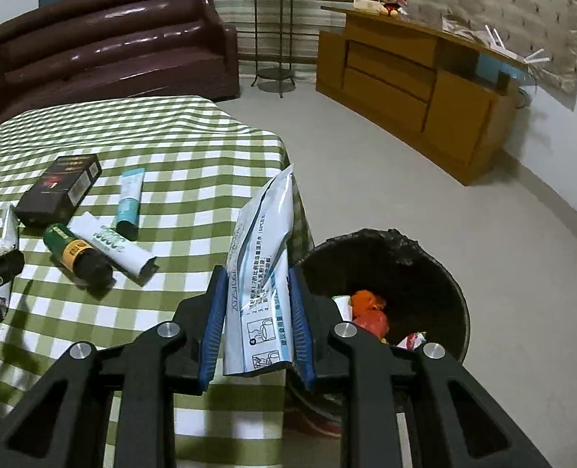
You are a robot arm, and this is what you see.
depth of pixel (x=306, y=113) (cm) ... 164.7
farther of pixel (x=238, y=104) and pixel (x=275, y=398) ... pixel (x=238, y=104)
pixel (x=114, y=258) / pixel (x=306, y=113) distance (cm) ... 167.0
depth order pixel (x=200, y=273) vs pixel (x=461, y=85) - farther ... pixel (x=461, y=85)
